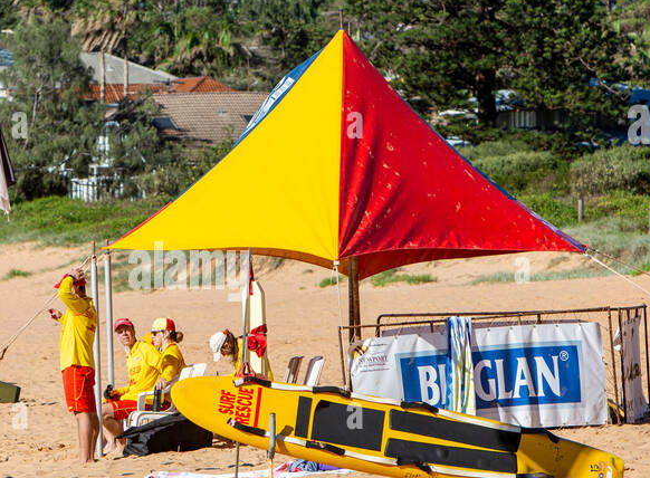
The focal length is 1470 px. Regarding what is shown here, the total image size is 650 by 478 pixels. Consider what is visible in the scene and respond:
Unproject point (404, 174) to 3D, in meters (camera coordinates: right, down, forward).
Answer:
(0.65, -0.52, 12.22)

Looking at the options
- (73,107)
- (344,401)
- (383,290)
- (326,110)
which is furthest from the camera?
(73,107)

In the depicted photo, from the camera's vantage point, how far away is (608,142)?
42.1m

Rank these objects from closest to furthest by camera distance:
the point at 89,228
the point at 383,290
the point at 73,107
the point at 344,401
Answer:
the point at 344,401 → the point at 383,290 → the point at 89,228 → the point at 73,107

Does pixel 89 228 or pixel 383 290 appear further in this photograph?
pixel 89 228

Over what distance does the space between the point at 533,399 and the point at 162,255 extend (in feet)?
63.4

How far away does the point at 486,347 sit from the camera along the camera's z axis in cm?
1258

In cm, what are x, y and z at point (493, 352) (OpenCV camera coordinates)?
(142, 96, 1263)

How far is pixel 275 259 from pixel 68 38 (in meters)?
17.9

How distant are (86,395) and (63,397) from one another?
18.0ft

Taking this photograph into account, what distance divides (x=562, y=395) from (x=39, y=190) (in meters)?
33.1

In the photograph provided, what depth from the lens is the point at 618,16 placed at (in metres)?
74.7

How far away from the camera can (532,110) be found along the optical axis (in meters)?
44.4

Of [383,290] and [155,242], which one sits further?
[383,290]

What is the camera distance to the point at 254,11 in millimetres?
74574

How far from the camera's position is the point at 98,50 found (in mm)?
67627

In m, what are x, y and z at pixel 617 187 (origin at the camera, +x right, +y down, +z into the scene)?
(6.91, -1.21, 35.98)

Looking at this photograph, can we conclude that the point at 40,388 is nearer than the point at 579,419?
No

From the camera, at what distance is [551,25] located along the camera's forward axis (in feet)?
137

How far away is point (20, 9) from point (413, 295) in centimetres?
5084

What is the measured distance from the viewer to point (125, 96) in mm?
53290

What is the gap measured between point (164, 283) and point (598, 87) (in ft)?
55.1

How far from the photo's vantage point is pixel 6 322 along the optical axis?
88.3 ft
